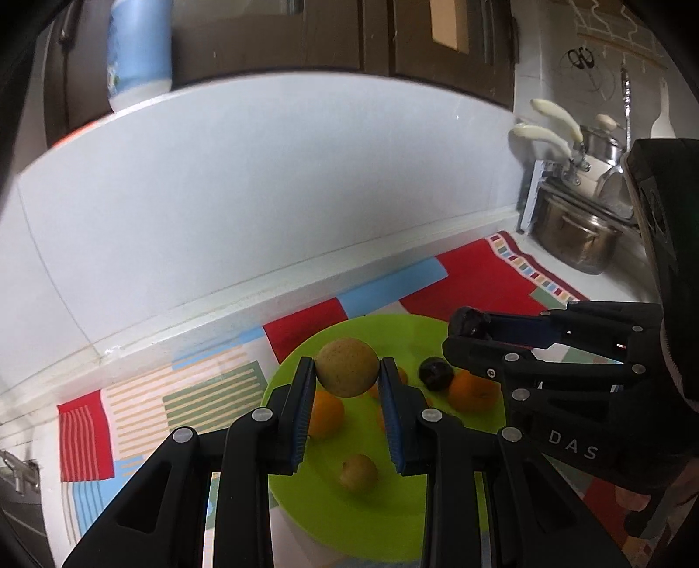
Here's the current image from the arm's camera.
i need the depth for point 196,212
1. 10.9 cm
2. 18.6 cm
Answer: 2. 18.6 cm
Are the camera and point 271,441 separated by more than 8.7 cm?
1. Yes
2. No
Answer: 2. No
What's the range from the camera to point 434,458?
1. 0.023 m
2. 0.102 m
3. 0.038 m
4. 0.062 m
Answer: 4. 0.062 m
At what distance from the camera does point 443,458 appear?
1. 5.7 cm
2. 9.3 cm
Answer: 1. 5.7 cm
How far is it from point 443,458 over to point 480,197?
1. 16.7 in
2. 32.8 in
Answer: 1. 16.7 in
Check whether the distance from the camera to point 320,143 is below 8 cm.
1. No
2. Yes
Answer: 1. No
